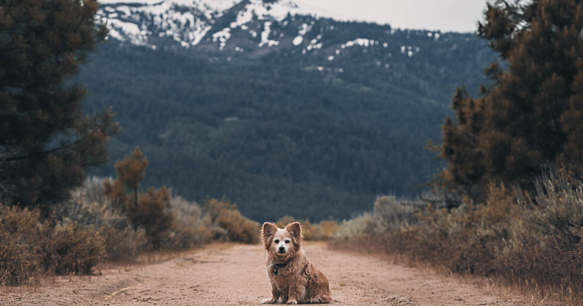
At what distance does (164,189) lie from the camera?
83.0 feet

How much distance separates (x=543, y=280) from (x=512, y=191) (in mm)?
5600

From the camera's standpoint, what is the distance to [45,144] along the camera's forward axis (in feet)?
55.6

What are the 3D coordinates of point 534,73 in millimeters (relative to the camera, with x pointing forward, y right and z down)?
(16859, 6609, -2169)

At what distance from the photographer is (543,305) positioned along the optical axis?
31.7ft

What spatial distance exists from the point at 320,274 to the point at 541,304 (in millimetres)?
3499

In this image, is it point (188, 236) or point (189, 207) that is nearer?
point (188, 236)

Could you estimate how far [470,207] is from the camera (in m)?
17.2

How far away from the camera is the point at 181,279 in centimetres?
1450

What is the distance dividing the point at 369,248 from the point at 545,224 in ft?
39.8

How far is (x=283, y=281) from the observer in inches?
358

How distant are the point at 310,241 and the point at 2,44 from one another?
31.1m

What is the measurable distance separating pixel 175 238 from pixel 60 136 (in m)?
9.11

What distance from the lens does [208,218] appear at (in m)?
37.1

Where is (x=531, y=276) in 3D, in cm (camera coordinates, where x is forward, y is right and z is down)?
(1149, 445, 229)

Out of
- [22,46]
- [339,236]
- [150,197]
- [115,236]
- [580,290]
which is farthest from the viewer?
[339,236]

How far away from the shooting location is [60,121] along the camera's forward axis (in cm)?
1667

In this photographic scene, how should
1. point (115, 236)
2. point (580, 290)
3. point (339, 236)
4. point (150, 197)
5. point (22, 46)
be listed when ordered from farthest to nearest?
point (339, 236), point (150, 197), point (115, 236), point (22, 46), point (580, 290)

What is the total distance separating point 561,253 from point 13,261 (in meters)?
9.95

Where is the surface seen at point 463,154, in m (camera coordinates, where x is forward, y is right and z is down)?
(19.92, 5.51, 0.06)

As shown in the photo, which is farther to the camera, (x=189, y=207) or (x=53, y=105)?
(x=189, y=207)

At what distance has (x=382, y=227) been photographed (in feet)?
81.8

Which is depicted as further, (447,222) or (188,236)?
(188,236)
